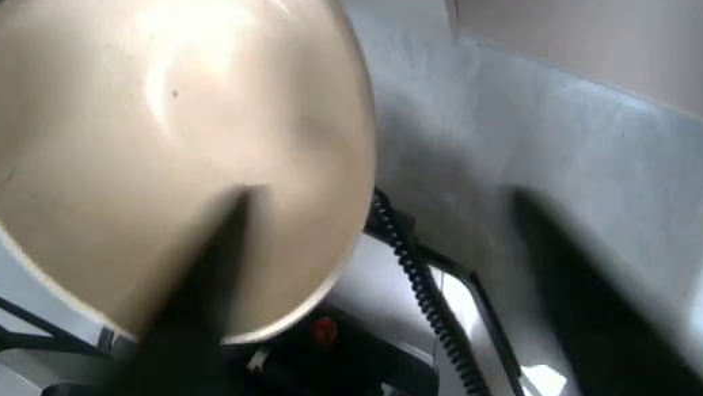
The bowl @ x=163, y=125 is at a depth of 0.160 m.
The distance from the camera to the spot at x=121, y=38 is 0.145 m.
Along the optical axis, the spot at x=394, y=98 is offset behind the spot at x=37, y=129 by 0.523 m.
